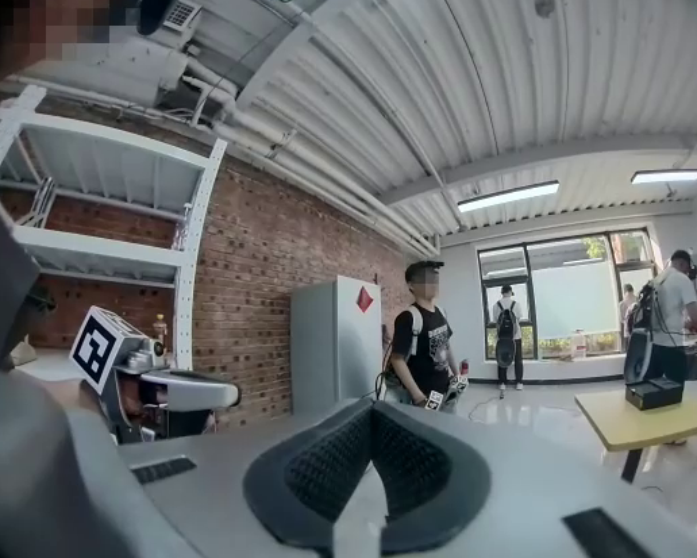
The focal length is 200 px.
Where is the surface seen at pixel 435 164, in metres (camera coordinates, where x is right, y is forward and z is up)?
(0.899, 1.932, 1.264)

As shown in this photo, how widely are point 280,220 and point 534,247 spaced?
398.1 centimetres

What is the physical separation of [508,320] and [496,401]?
118.0 centimetres

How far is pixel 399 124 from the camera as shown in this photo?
151.6 cm

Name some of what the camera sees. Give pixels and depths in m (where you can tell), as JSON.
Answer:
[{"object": "wooden table", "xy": [644, 420]}, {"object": "brick wall", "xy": [261, 268], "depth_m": 1.526}, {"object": "person", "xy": [428, 334], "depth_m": 0.997}, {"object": "tall grey cabinet", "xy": [332, 339], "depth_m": 1.214}]

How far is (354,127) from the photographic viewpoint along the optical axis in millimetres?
1588

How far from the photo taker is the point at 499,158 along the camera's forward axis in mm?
1588

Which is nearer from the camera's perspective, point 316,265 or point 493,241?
point 316,265

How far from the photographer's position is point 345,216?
2340mm

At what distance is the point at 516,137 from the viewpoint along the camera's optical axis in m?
1.34

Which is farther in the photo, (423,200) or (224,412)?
(423,200)

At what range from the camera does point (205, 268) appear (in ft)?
4.01

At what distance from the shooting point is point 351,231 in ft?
7.86

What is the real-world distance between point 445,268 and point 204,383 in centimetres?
401.3

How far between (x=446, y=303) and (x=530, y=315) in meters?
1.53

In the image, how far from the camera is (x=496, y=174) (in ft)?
5.37

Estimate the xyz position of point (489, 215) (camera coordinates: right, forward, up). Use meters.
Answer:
(2.264, 2.796, 1.096)

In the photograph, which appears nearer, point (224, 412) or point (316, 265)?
point (224, 412)
